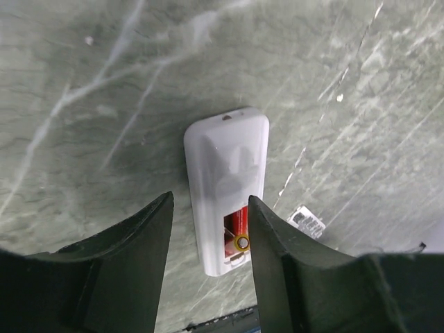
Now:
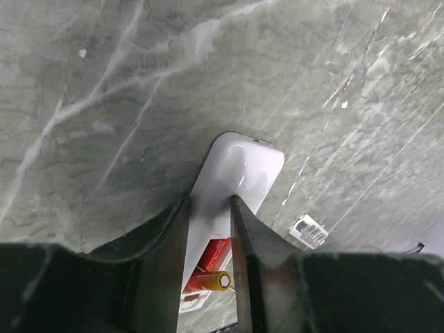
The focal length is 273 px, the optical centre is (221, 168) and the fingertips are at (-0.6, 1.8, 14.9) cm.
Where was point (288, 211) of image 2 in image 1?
[285, 202]
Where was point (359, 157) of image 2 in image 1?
[356, 150]
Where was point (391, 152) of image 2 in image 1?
[389, 147]
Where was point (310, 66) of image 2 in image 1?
[305, 59]
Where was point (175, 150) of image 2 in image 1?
[174, 136]
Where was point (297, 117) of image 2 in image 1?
[293, 108]
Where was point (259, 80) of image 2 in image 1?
[254, 71]
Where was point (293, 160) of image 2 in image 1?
[289, 151]
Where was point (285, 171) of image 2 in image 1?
[281, 162]
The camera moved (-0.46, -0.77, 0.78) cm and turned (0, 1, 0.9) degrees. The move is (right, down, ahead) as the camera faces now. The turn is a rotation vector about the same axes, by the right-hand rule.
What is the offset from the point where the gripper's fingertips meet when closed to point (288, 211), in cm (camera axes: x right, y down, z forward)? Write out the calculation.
Same point in image 1: (285, 202)
Lens distortion: small
With the camera's turn undone = (285, 202) rotated by (0, -1, -0.9) degrees = (281, 201)
Parallax in y = 201 - 211 = -10 px
Pixels from centre = 201 - 168 = 33 px
Depth = (focal length * move down - pixels from centre * move ahead) / parallax = (273 * (-0.77) - 33 * 0.78) / (-10) = (-210.21 - 25.74) / (-10) = -235.95 / (-10) = 23.6 cm
Right of the camera = (x - centre x) * depth / focal length = (288 - 221) * 23.6 / 273 = 5.8 cm
Down from the camera = (y - centre y) * depth / focal length = (211 - 168) * 23.6 / 273 = 3.7 cm
From the fingertips = (right, down, depth) - fingertips = (5.8, 3.7, 23.6) - (-0.6, 1.8, 14.9) = (6.4, 1.9, 8.7) cm
Between the fingers? no
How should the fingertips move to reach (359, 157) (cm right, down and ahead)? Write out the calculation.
Same point in image 1: (356, 150)
Lens distortion: small
With the camera's turn undone = (356, 150) rotated by (0, -1, -0.9) degrees = (350, 148)
Parallax in x = 350 - 359 = -9 px, too small to triangulate
Depth ~ 24.3 cm
Right of the camera ~ 12.5 cm
Down from the camera ~ -1.0 cm
From the fingertips = (right, down, depth) - fingertips = (12.5, -1.0, 24.3) - (-0.6, 1.8, 14.9) = (13.1, -2.8, 9.4) cm
Between the fingers? no
